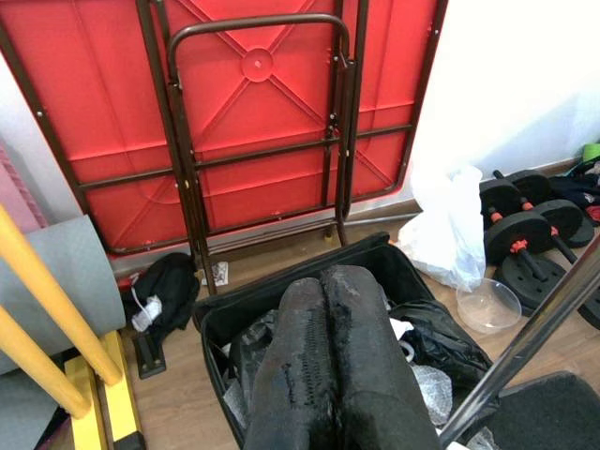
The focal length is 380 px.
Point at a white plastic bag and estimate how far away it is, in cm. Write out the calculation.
Location: (442, 239)
Edge pixels: (441, 173), (441, 282)
Size in pixels = 282 - 173 = 109 px
True size ≈ 30.9 cm
Distance from the camera = focal length * true size / size in pixels = 380 * 30.9 / 109 = 107.7 cm
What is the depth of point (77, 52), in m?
0.611
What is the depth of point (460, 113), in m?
1.104
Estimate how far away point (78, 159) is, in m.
0.722
